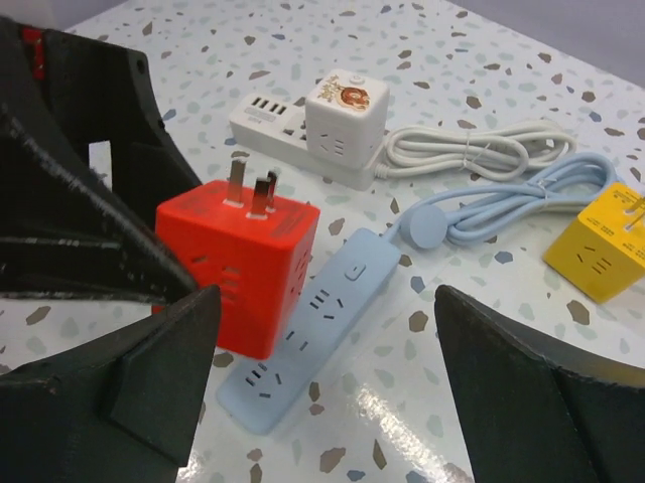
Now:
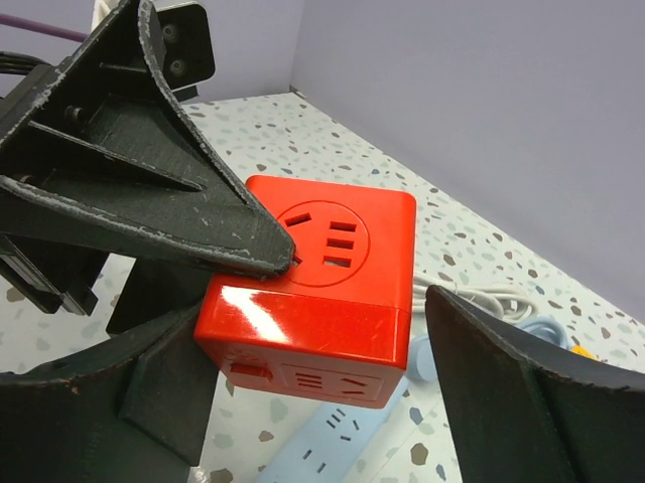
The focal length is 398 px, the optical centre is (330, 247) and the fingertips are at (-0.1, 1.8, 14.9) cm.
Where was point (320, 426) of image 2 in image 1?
[304, 308]
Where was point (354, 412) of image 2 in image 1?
[337, 291]
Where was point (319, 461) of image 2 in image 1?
[302, 340]
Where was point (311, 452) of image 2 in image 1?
[294, 333]
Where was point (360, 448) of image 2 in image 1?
[347, 323]
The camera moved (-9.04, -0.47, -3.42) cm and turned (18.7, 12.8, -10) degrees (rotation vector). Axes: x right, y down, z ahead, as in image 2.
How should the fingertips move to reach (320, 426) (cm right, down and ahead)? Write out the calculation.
Same point in image 1: (304, 308)
Lens distortion: small
Corrected for the turn = (304, 308) rotated by (-18.7, -12.8, 10) degrees = (178, 445)
Shift in x = 178 - 320 = -142 px
Pixels from centre = 178 - 330 = -152 px
Depth = (focal length × move right - pixels from centre × move ahead) / shift = (398 × (-9.04) - (-152) × (-3.42)) / (-142) = (-3597.92 - 519.84) / (-142) = -4117.76 / (-142) = 29.0 cm
Right of the camera = (x - centre x) × depth / focal length = (320 - 330) × 29.0 / 398 = -0.7 cm
Down from the camera = (y - centre y) × depth / focal length = (426 - 247) × 29.0 / 398 = 13.0 cm
From the fingertips = (right, down, depth) - fingertips = (-0.7, 13.0, 29.0) - (-0.1, 1.8, 14.9) = (-0.6, 11.2, 14.1) cm
Would closing now pinch that exact spot? no
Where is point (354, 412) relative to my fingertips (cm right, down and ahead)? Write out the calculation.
Same point in image 1: (337, 291)
Lens distortion: small
Corrected for the turn = (337, 291) rotated by (-18.7, -12.8, 10) degrees = (222, 428)
Shift in x = 222 - 354 = -132 px
Pixels from centre = 222 - 330 = -108 px
Depth = (focal length × move right - pixels from centre × move ahead) / shift = (398 × (-9.04) - (-108) × (-3.42)) / (-132) = (-3597.92 - 369.36) / (-132) = -3967.28 / (-132) = 30.1 cm
Right of the camera = (x - centre x) × depth / focal length = (354 - 330) × 30.1 / 398 = 1.8 cm
Down from the camera = (y - centre y) × depth / focal length = (412 - 247) × 30.1 / 398 = 12.5 cm
From the fingertips = (right, down, depth) - fingertips = (1.8, 12.5, 30.1) - (-0.1, 1.8, 14.9) = (1.9, 10.7, 15.2) cm
Would closing now pinch that exact spot? no
